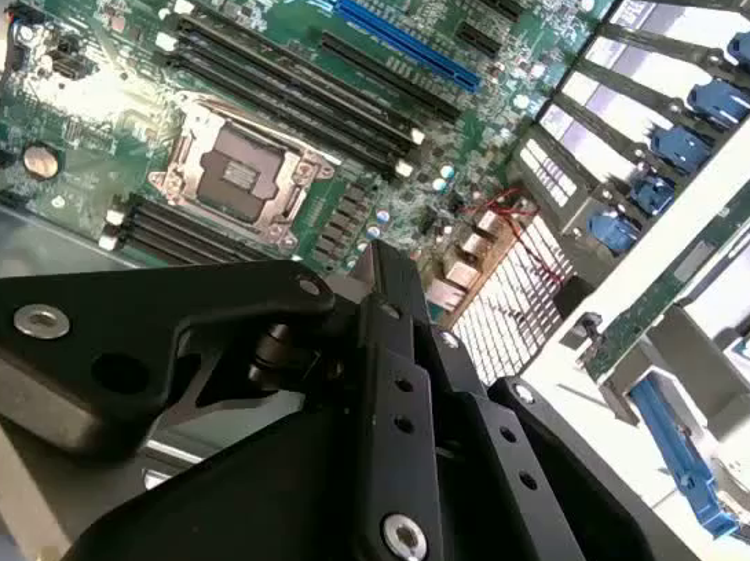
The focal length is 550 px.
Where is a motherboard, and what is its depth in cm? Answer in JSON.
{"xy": [303, 110], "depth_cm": 31.8}
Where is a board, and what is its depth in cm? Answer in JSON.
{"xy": [110, 121], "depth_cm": 32.5}
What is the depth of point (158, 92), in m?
0.317
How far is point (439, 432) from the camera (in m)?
0.102
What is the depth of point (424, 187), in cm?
34.6
